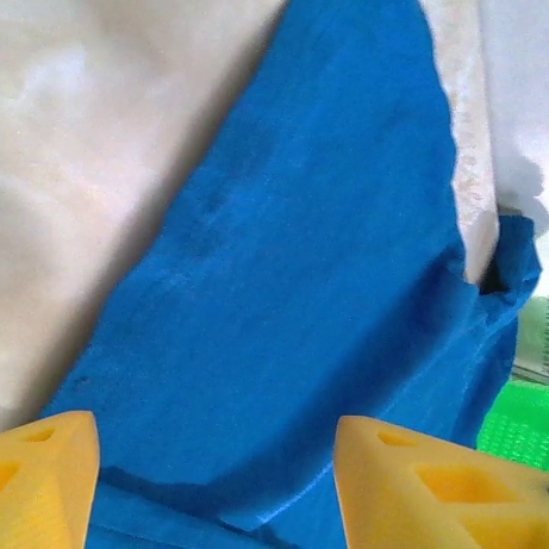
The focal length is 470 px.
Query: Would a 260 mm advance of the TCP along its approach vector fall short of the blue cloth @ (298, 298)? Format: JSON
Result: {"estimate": false}
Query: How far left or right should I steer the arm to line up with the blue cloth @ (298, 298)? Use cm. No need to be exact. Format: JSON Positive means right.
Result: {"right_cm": 4}
